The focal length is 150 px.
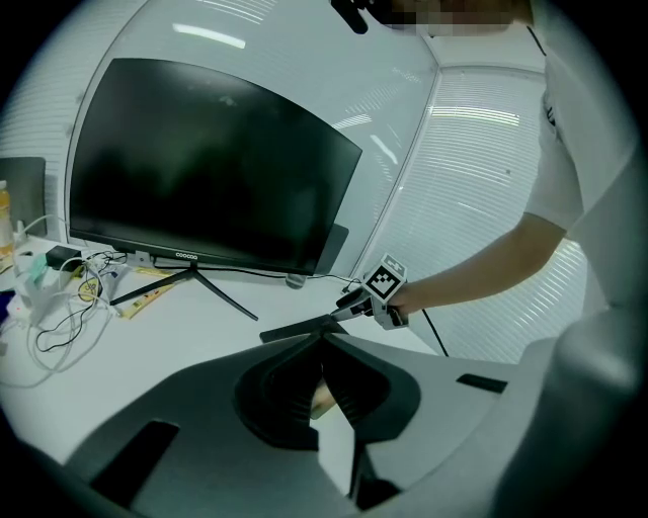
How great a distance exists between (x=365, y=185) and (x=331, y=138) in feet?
1.293

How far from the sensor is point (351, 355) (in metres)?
0.074

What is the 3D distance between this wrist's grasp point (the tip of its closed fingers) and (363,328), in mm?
431

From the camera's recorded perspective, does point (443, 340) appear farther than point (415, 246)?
No

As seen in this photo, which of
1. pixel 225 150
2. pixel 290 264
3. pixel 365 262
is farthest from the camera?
pixel 365 262

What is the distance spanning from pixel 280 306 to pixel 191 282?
0.253 m

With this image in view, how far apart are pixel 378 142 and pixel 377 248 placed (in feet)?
1.738

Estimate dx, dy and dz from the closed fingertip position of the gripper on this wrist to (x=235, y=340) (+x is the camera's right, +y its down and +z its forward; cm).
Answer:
(-18.5, 11.2, 15.4)

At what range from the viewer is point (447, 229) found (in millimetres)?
550

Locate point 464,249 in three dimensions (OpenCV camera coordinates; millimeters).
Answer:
(573, -40, 490)

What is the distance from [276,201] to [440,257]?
2.189 ft

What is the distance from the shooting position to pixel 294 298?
47.9cm

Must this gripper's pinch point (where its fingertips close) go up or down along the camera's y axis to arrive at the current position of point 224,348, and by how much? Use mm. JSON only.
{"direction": "down", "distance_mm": 117}

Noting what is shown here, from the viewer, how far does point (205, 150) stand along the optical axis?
0.191 m

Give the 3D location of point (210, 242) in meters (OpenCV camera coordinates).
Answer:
(-0.226, -0.034, 0.265)

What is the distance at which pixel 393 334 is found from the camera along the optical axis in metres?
0.507

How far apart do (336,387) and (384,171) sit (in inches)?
32.12

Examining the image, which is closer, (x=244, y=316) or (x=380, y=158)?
(x=244, y=316)

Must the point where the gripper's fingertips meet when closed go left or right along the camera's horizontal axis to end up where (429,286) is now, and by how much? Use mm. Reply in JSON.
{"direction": "right", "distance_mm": 197}

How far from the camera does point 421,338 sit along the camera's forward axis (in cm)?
57.0

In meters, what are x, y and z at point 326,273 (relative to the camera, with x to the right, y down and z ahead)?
(0.017, 0.067, 0.705)

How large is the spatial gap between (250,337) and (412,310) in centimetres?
35.3

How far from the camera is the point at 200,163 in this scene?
0.649 ft

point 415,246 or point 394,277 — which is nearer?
point 394,277

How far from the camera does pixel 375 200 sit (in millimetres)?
710

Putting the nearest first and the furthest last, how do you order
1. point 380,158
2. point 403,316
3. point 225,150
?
point 225,150 < point 403,316 < point 380,158

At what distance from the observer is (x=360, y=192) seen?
0.643 meters
